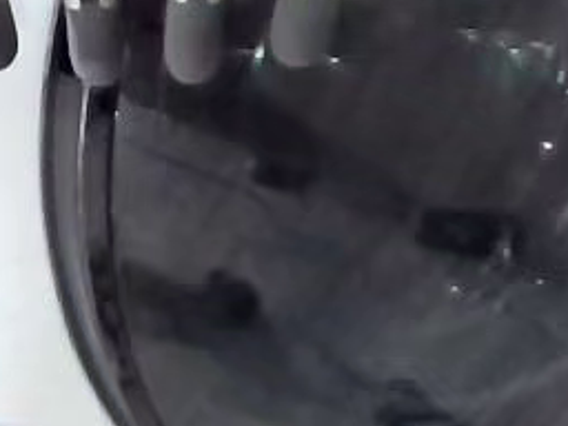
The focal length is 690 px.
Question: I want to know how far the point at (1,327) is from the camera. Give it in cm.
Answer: 22.4 cm

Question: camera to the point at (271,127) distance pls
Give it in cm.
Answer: 22.8 cm

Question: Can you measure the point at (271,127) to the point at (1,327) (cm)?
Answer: 11.3 cm

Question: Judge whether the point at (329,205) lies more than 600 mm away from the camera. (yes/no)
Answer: no

